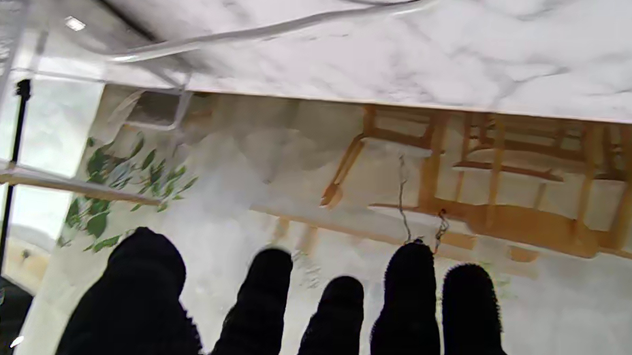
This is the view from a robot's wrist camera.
Prompt: Which would the camera see as farther away: the spot at pixel (476, 118) or the spot at pixel (55, 156)?
a. the spot at pixel (55, 156) b. the spot at pixel (476, 118)
Response: a

Prompt: Which would the camera see as farther away: the spot at pixel (24, 177) or the spot at pixel (307, 220)?
a. the spot at pixel (307, 220) b. the spot at pixel (24, 177)
Response: a

Prompt: Camera distance of the spot at pixel (454, 184)?
a. 62.8cm b. 109.6cm c. 20.6cm d. 36.0cm
Response: a

Prompt: From the camera, how far is the spot at pixel (332, 251)?
a. 64.4cm b. 92.7cm
Response: a

Prompt: Let me know the depth of the spot at pixel (406, 152).
a. 67.4cm b. 32.5cm
Response: a

Prompt: Could you work out the distance between the spot at pixel (24, 177) and the spot at pixel (307, 220)?
a. 44.8cm b. 78.5cm
Response: a

Prompt: How far is the spot at pixel (476, 118) from the spot at pixel (332, 251)?
a. 72.1cm b. 49.7cm c. 23.6cm d. 34.2cm
Response: d

